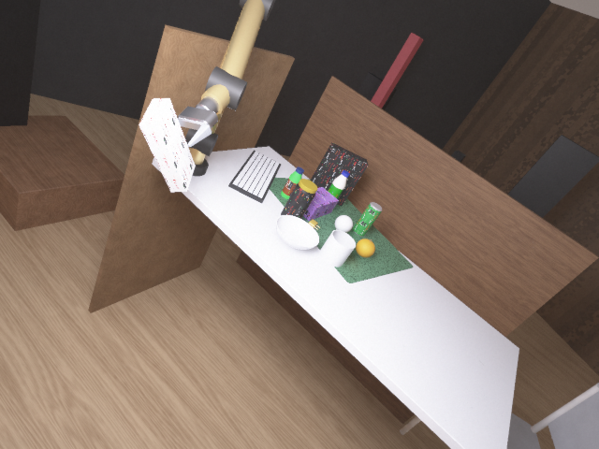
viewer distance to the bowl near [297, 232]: 4.2 ft
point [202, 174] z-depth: 4.2 ft
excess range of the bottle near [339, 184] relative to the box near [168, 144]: 2.3 ft
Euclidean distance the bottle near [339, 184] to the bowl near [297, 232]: 1.1 ft
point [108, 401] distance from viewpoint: 4.7 ft
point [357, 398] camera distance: 6.6 ft
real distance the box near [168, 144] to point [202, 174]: 1.6 ft
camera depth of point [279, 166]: 5.2 ft
